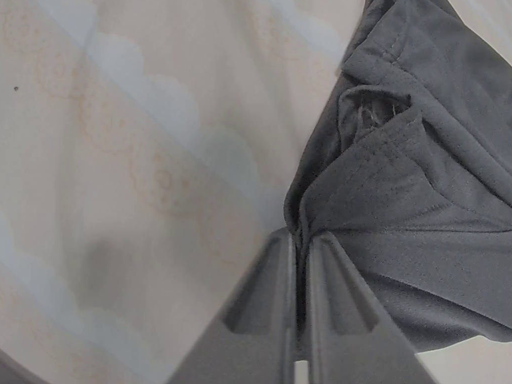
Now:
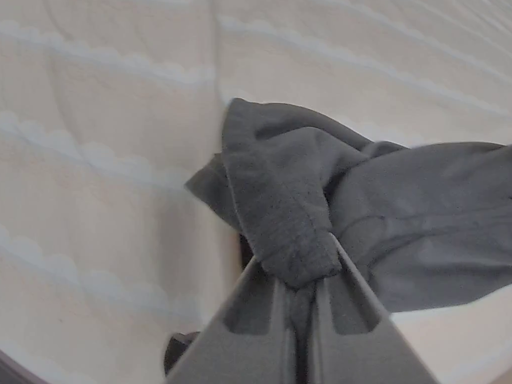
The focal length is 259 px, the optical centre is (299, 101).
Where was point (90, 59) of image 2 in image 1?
out of view
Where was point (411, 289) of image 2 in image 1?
[506, 283]
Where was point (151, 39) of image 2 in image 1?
out of view
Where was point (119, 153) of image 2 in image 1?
out of view
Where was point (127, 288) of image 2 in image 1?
[179, 100]
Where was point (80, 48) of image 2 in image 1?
out of view
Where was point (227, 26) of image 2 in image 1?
out of view
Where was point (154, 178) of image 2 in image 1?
out of view
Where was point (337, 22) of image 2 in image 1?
out of view
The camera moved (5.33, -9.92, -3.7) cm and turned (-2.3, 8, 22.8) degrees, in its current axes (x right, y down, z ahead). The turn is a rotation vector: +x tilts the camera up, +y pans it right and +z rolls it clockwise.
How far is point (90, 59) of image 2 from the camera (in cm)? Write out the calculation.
In image 1: out of view, so can't triangulate
Estimated depth: about 17.3 cm
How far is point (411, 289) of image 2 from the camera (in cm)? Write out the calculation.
In image 1: (506, 283)
Lens distortion: too large to triangulate
Estimated depth: about 17.0 cm
